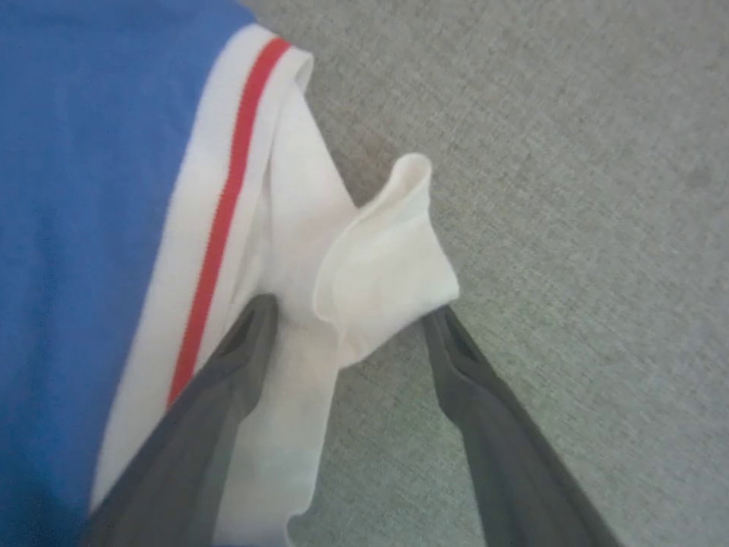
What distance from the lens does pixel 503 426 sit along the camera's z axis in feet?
0.229

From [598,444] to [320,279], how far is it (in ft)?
0.311

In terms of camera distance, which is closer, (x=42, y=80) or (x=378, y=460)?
(x=42, y=80)

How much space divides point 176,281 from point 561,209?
10.2 centimetres

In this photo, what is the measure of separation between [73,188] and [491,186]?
10.3 centimetres

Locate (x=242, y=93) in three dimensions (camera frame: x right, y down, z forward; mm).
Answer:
(-27, -41, 82)

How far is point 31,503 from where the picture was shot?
3.37 inches

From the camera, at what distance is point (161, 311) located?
8.7 centimetres

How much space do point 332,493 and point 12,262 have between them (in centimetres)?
10.0

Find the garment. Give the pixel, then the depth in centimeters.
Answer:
(1, 228), 8.0 centimeters

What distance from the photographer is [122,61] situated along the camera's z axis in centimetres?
7.9

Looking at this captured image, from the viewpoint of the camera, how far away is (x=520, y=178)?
103 mm

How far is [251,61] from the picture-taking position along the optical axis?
81 mm

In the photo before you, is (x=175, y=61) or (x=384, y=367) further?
(x=384, y=367)

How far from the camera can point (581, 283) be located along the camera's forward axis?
10.8 centimetres

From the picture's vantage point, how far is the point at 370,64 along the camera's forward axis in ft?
0.309

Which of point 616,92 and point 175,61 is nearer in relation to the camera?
point 175,61

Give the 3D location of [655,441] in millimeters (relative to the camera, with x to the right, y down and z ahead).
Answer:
(87, 50, 116)

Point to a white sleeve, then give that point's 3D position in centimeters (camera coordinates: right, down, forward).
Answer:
(379, 257), at (0.4, -0.4, 9.2)
